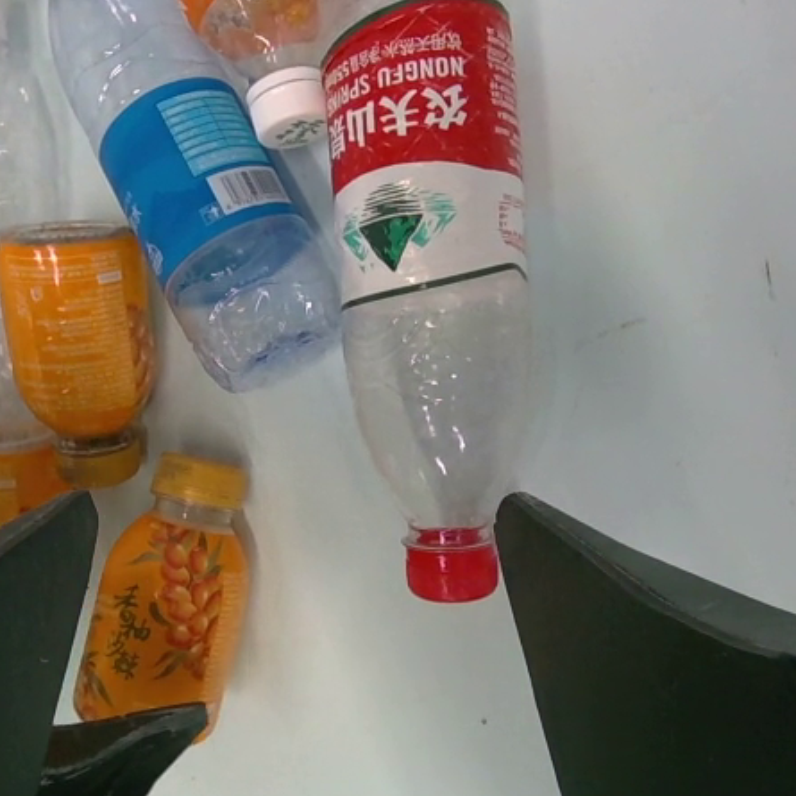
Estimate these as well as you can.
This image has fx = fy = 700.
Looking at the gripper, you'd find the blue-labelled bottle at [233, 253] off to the left in this shot.
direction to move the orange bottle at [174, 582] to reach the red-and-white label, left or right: right
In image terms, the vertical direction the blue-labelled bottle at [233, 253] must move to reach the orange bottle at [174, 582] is down.
